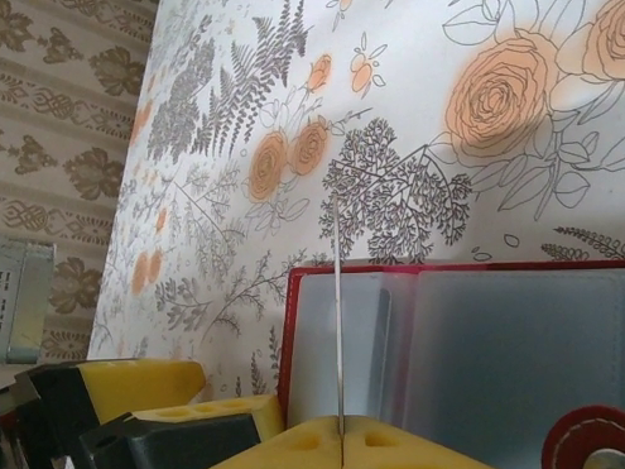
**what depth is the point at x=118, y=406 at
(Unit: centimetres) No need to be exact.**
25

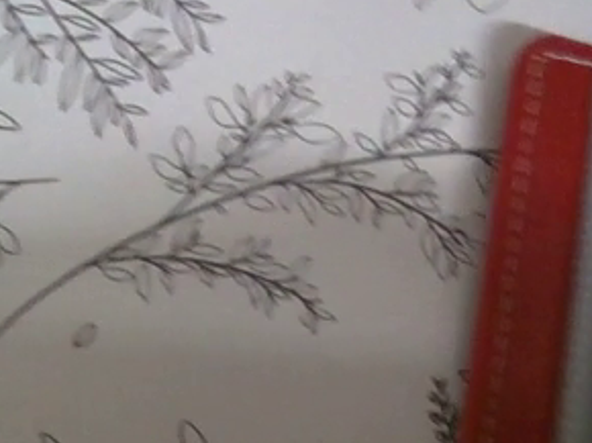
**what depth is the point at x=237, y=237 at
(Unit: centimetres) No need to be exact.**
12

